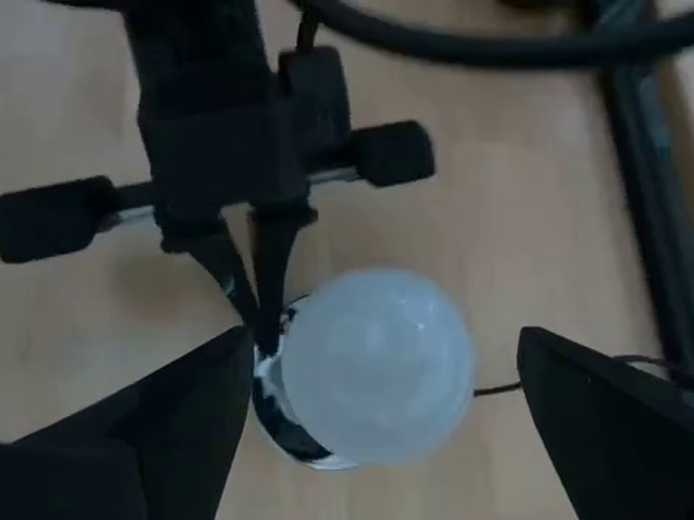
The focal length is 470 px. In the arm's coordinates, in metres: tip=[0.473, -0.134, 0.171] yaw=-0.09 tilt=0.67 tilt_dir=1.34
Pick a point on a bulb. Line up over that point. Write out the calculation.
Bulb: at (372, 363)
Going straight down, the gripper lands at: (356, 361)
Offset right in the picture ≈ 0.005 m
Offset up in the picture ≈ -0.001 m
Picture right, in the arm's axes = (cos(yaw), sin(yaw)) = (cos(-0.09), sin(-0.09)) = (0.996, -0.090)
Picture up, in the arm's axes = (-sin(yaw), cos(yaw)) = (0.090, 0.996)
Move = offset right * picture right + offset up * picture up = 0.005 * (0.996, -0.090) + (-0.001) * (0.090, 0.996) = (0.005, -0.001) m
Goal = tip + move = (0.473, -0.134) + (0.005, -0.001) = (0.478, -0.135) m
Distance to move = sqrt(0.005^2 + (-0.001)^2) = 0.005 m
Lined up before the move (within 0.02 m)? 0.005 < 0.02, so yes
